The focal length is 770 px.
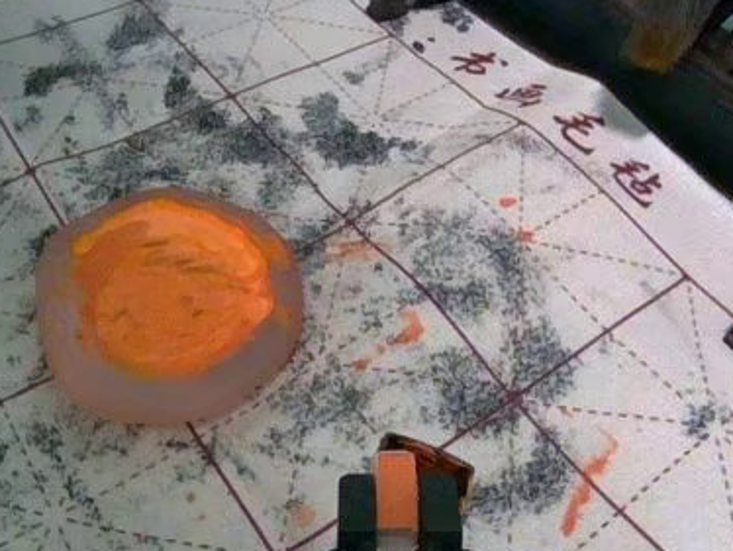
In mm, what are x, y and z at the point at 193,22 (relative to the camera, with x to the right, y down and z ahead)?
(-92, -134, 404)

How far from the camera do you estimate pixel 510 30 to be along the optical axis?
1.351 feet

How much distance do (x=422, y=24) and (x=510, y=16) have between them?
0.05 metres

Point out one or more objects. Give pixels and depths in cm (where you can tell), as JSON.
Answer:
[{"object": "holder", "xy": [461, 469]}, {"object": "block", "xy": [398, 487], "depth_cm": 15.5}]

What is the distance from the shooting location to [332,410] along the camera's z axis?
26.5 cm

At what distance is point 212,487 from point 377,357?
0.07 metres

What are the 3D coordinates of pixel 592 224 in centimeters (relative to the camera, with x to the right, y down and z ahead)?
(9.4, -2.1, 32.1)

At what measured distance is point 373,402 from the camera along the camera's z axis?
0.27 m

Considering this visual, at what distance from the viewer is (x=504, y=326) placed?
290 millimetres

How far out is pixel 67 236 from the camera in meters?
0.29

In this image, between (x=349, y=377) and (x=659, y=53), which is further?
(x=659, y=53)

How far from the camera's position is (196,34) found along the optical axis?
15.61 inches

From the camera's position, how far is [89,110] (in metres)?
0.36

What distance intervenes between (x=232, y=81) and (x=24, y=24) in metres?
0.12

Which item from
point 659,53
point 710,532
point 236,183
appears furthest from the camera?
point 236,183

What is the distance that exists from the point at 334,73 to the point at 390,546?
0.28m

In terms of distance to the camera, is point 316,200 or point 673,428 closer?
point 673,428

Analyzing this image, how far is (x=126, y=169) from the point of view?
0.33m
